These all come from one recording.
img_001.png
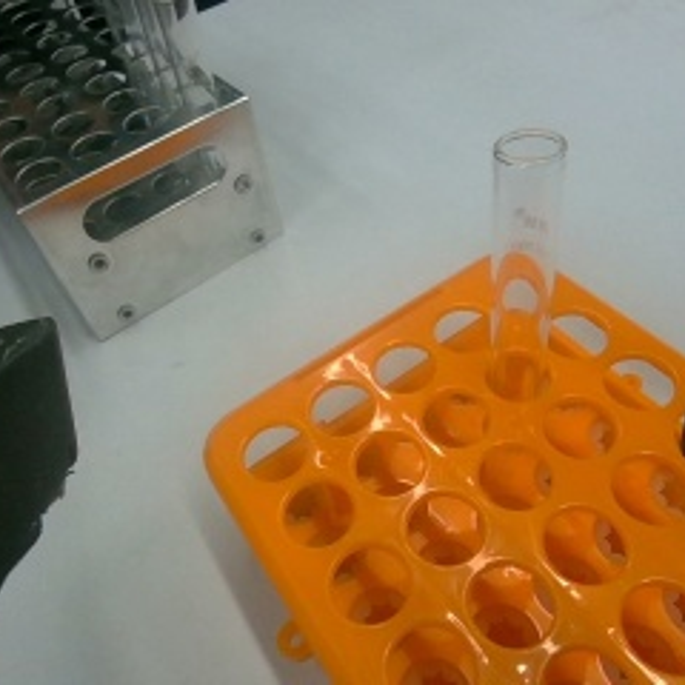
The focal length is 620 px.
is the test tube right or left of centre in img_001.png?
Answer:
right
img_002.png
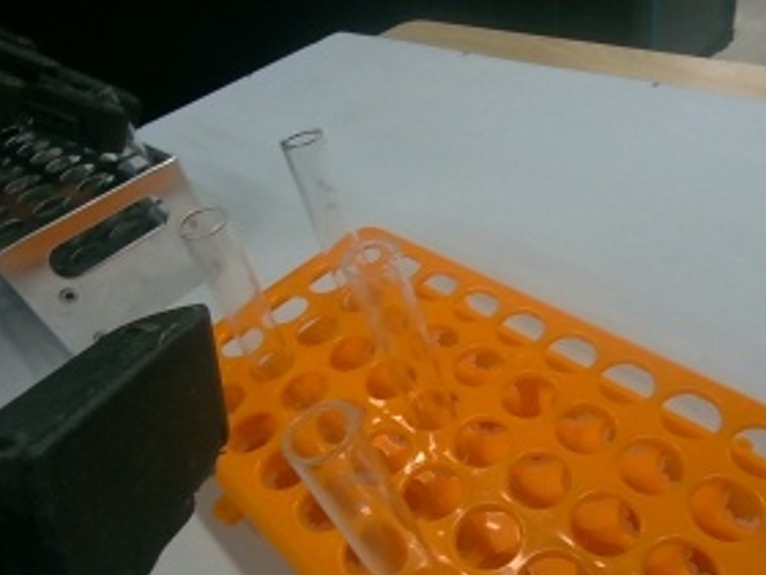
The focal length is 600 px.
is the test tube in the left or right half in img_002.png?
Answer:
left
